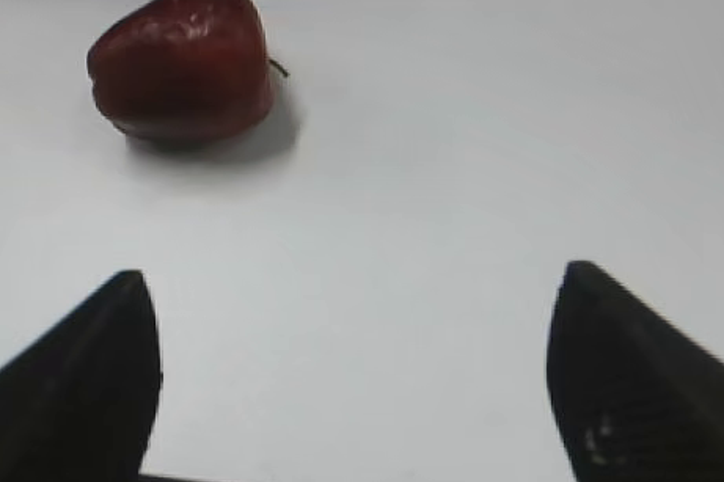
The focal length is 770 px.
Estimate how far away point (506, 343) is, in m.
0.33
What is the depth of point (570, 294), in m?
0.11
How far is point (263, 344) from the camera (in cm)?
32.4
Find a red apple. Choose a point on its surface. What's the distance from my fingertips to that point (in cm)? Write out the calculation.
Where the fingertips would meet: pixel (360, 332), depth ≈ 12.1 cm
Red apple: pixel (181, 69), depth ≈ 31.6 cm
Ahead = object depth - fingertip depth = 31.6 - 12.1 = 19.5 cm
Right of the fingertips ≈ -7.5 cm
Down from the fingertips ≈ -6.7 cm
Distance = √(ahead² + right² + down²) = √(19.5² + (-7.5)² + (-6.7)²) = 21.9 cm
